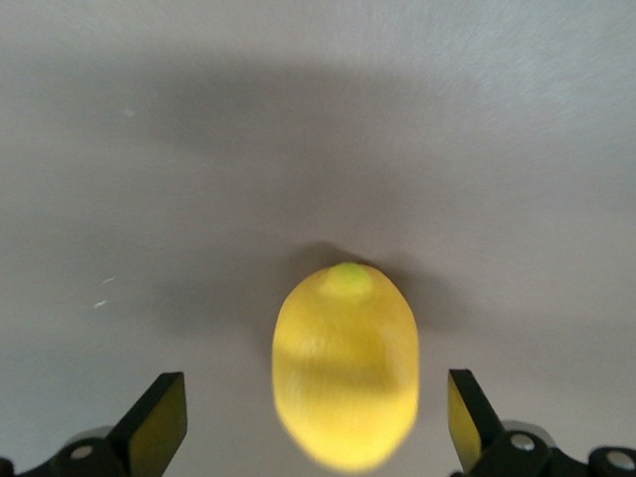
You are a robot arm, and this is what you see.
- The lemon at (345, 347): how do the jaws need to move on all three axes to get there, in cm? Roughly is fine.
- right by 1 centimeter, up by 1 centimeter and forward by 0 centimeters
